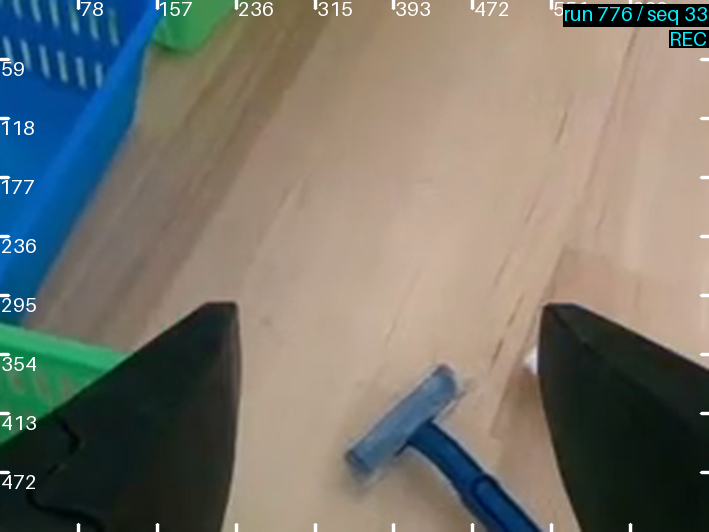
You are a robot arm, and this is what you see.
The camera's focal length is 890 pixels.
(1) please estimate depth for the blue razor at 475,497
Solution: Approximately 24.0 cm.
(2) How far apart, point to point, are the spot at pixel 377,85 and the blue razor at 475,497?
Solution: Approximately 15.4 cm.
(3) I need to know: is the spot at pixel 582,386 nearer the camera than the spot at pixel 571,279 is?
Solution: Yes.
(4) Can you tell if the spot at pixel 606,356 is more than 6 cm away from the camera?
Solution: Yes.
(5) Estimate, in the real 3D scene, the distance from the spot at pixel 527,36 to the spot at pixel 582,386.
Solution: Approximately 27.1 cm.
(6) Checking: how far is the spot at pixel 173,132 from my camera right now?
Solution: Approximately 30.6 cm.
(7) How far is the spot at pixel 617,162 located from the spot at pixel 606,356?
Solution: Approximately 24.3 cm.
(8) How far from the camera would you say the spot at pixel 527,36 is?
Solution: Approximately 34.2 cm.
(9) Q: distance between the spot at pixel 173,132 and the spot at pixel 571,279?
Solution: Approximately 14.5 cm.
